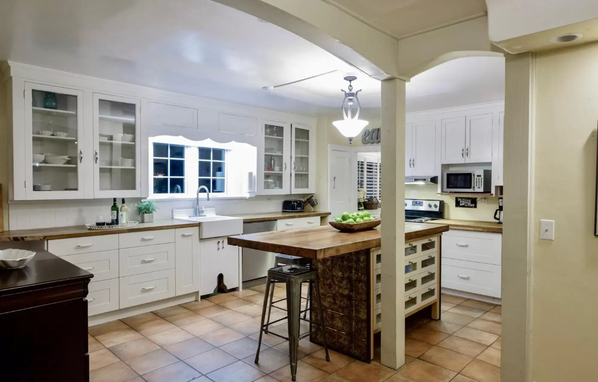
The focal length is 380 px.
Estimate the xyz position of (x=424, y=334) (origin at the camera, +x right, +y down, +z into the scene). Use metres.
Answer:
(1.13, 1.29, 3.38)

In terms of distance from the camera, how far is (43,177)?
11.5 ft

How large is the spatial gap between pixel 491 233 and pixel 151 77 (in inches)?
158

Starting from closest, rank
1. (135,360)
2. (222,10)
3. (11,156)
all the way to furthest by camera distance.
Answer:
(222,10), (135,360), (11,156)

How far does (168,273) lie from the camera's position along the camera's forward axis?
4.02 meters

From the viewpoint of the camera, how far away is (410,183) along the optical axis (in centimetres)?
555

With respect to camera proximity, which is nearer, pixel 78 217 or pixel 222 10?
pixel 222 10

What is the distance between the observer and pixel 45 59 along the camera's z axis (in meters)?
3.21

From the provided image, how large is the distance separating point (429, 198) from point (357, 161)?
1.44 metres

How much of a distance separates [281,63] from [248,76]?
0.52m

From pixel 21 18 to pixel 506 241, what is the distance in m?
3.31

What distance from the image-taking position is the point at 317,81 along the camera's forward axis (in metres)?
3.80

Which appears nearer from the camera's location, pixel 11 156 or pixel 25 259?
pixel 25 259

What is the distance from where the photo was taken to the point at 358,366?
275 centimetres

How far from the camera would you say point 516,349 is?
220 cm

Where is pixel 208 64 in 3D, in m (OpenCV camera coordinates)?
(-0.79, -1.10, 3.28)

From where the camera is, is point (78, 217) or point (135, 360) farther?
point (78, 217)

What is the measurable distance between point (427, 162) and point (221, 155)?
2855mm

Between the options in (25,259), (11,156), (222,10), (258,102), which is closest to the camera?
(25,259)

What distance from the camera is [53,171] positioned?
3576 mm

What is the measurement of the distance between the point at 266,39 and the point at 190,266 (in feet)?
8.62

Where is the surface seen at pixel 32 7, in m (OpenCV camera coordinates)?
(-1.60, -1.10, 2.25)

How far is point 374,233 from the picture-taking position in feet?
10.2
